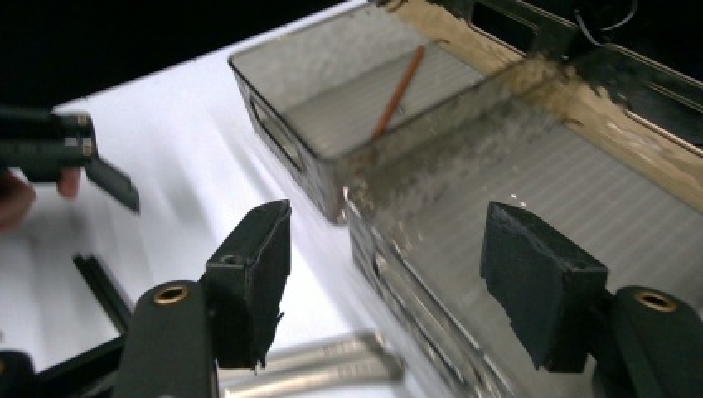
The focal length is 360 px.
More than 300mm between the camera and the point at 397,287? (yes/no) No.
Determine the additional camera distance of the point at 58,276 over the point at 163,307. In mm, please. 210
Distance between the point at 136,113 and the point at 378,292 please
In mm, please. 325
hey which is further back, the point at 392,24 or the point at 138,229 point at 392,24
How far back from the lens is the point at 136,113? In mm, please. 385
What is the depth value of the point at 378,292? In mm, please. 247
